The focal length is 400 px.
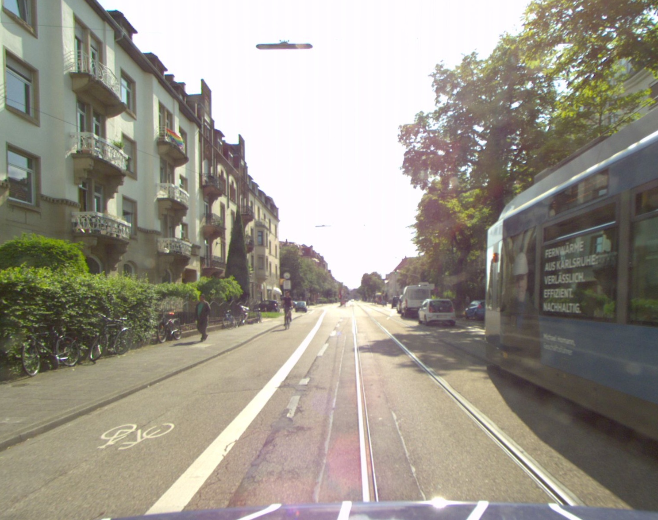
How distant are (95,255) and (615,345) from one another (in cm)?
2138

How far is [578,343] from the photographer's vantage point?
4.33 meters

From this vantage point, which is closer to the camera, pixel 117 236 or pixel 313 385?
pixel 313 385

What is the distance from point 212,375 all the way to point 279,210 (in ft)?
209

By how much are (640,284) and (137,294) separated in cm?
1208

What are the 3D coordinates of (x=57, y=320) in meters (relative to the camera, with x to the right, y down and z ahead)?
(-5.93, 1.36, 9.03)

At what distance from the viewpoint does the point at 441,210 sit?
2968 cm

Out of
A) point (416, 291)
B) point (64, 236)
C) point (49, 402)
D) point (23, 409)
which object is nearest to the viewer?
point (23, 409)

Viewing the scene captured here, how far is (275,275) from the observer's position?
65332mm

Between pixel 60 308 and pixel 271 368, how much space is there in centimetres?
481

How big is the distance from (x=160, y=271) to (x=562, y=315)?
82.6 feet

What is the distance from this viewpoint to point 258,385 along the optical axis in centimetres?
792

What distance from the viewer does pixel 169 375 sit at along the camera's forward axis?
29.5 feet

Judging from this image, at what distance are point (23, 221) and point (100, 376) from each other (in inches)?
428

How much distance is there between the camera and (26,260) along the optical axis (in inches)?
412

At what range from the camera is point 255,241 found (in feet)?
173

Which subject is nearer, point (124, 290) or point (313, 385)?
point (313, 385)

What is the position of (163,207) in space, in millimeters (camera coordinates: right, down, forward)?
(-10297, -3185, 26333)

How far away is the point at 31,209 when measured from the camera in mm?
16522

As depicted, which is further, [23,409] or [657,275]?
[23,409]

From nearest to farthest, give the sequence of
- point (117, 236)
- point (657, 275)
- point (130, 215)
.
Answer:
point (657, 275), point (117, 236), point (130, 215)

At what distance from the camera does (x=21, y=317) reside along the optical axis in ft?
26.7

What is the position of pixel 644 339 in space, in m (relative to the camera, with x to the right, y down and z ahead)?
(2.73, 0.68, 3.31)
